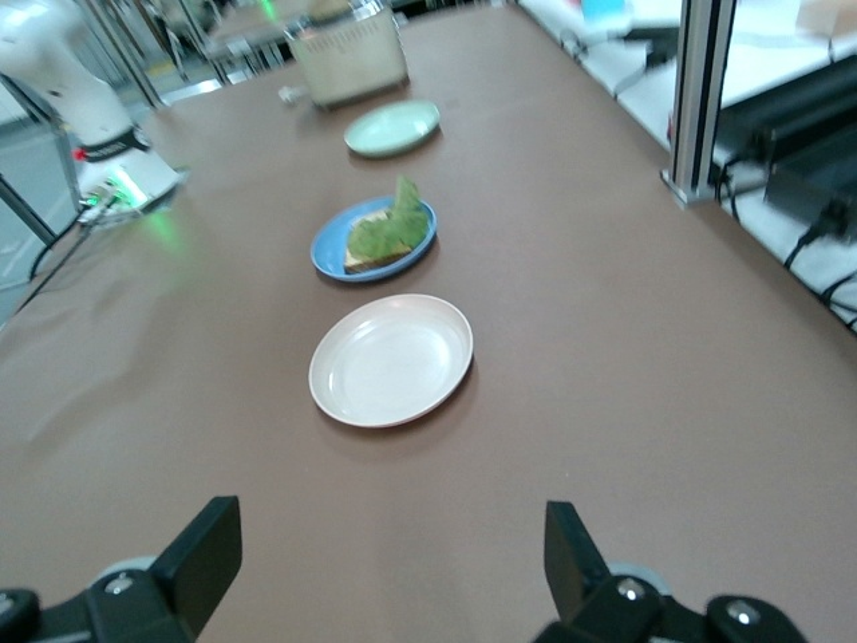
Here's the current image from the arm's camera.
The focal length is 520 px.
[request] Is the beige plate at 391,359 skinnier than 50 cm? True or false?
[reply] true
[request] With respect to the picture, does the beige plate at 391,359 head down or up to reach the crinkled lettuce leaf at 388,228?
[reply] up
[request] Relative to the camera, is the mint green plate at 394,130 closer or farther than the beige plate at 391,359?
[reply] farther
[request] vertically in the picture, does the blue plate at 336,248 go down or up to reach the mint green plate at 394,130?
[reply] up
